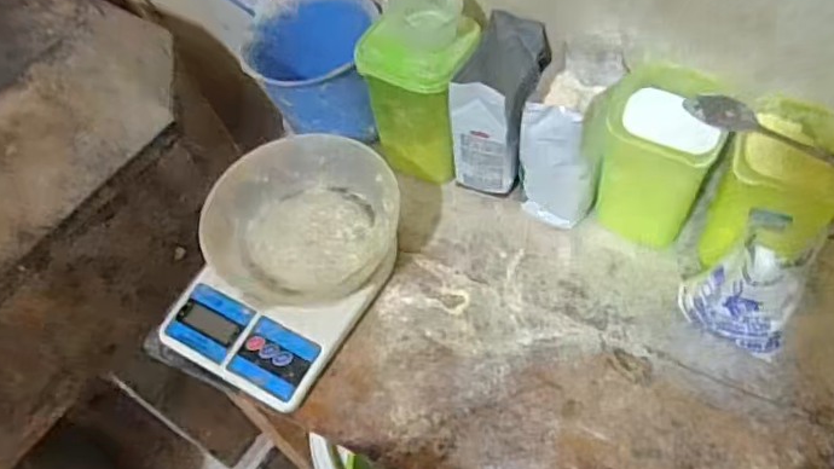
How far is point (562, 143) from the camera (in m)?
0.615
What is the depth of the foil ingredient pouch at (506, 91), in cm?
66.6
